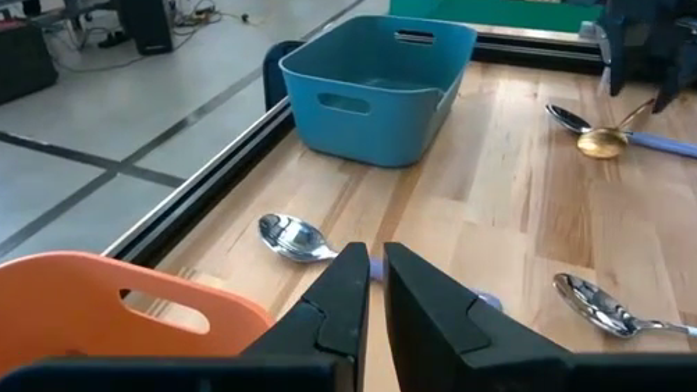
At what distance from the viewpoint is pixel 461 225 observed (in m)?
0.342

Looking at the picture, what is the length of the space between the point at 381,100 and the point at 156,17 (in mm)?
3320

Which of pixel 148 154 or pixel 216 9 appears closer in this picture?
pixel 148 154

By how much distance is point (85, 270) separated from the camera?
0.199 meters

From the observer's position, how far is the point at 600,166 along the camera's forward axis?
0.409 meters

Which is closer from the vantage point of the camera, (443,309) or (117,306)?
(443,309)

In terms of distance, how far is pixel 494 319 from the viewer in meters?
0.068

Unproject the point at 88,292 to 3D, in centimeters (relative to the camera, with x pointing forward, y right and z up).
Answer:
(20.5, -12.0, -4.5)

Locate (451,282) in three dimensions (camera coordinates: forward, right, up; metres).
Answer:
(0.082, 0.018, -0.016)

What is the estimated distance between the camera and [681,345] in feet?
0.846

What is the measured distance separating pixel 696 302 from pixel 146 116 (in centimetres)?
258.7

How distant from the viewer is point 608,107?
50.4 cm

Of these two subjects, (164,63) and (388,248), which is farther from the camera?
(164,63)

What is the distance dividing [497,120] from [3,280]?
438 millimetres

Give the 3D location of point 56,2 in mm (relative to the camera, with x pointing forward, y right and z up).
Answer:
(3348, -2257, 1498)

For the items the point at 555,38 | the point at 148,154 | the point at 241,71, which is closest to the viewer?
the point at 555,38

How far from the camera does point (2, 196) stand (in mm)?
1850

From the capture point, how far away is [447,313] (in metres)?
0.070

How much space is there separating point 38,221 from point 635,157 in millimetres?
1975

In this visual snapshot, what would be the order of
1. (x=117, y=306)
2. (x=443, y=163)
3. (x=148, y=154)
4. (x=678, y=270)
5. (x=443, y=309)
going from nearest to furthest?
(x=443, y=309), (x=117, y=306), (x=678, y=270), (x=443, y=163), (x=148, y=154)

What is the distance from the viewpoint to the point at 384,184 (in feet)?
1.266

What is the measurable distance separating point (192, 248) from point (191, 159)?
6.232 feet

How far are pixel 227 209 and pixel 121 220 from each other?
159.8 cm
